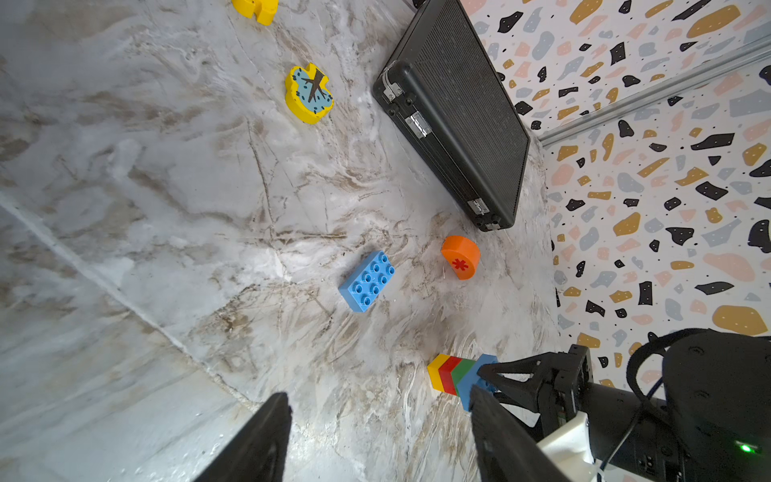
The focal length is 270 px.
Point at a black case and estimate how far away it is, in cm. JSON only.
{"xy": [437, 89], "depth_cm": 34.4}
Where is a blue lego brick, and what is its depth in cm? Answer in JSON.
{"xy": [370, 276], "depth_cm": 29.0}
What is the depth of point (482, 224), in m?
0.471
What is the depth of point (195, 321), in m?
0.206
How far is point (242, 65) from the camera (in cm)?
25.2
